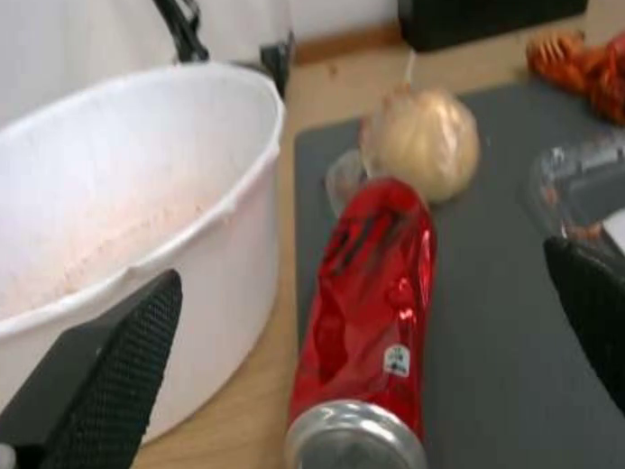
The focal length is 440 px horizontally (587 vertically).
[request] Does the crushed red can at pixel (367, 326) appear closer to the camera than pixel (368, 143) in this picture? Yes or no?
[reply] yes
